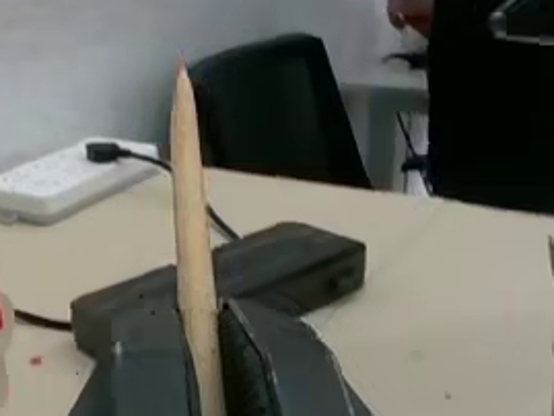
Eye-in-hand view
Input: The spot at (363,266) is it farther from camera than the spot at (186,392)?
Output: Yes.
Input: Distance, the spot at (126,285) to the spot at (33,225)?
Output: 0.253 m.
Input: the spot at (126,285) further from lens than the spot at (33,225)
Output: No.
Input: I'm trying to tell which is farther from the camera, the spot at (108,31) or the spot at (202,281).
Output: The spot at (108,31).
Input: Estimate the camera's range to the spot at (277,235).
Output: 0.592 m.
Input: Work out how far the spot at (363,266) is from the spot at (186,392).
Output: 0.515 m.
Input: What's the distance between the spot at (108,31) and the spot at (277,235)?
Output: 0.390 m.
